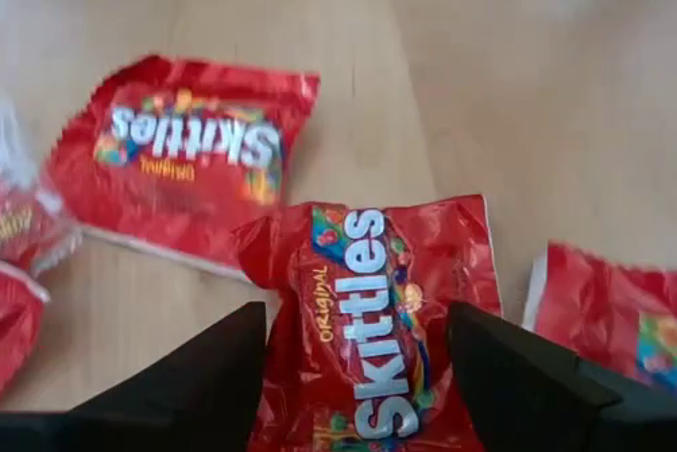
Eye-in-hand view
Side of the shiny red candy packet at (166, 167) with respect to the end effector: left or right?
Left.
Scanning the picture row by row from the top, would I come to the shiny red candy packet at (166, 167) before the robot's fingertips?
Yes.
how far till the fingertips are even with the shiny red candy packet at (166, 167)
Approximately 4.0 cm.
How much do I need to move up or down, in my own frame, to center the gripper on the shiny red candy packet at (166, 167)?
Up by 3.2 cm.
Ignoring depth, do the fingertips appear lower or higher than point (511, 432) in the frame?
Higher.
